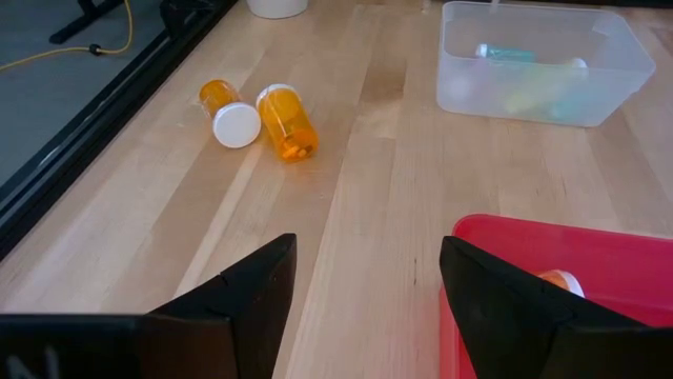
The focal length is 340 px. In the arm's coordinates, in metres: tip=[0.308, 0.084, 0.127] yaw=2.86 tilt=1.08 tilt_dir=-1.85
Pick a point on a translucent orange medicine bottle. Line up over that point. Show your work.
Translucent orange medicine bottle: at (284, 116)
Where the gripper would land: (359, 371)
Error right in the image ≈ -0.062 m
Error up in the image ≈ 0.205 m
Image right, in the arm's axes = (cos(yaw), sin(yaw)) = (cos(2.86), sin(2.86)) = (-0.961, 0.278)
Image up, in the arm's axes = (-sin(yaw), cos(yaw)) = (-0.278, -0.961)
Move = error right × image right + error up × image up = -0.062 × (-0.961, 0.278) + 0.205 × (-0.278, -0.961) = (0.003, -0.214) m
New position = tip + move = (0.308, 0.084) + (0.003, -0.214) = (0.311, -0.130) m
Length of the move = √(0.003² + (-0.214)²) = 0.214 m
Lined up already (within 0.02 m)? 0.214 ≥ 0.02, so no
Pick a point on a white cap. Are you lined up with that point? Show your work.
White cap: at (237, 122)
Where the gripper would land: (359, 371)
Error right in the image ≈ -0.108 m
Error up in the image ≈ 0.204 m
Image right, in the arm's axes = (cos(yaw), sin(yaw)) = (cos(2.86), sin(2.86)) = (-0.961, 0.278)
Image up, in the arm's axes = (-sin(yaw), cos(yaw)) = (-0.278, -0.961)
Move = error right × image right + error up × image up = -0.108 × (-0.961, 0.278) + 0.204 × (-0.278, -0.961) = (0.047, -0.226) m
New position = tip + move = (0.308, 0.084) + (0.047, -0.226) = (0.355, -0.142) m
Length of the move = √(0.047² + (-0.226)²) = 0.231 m
Lined up (within 0.02 m)? 0.231 ≥ 0.02, so no
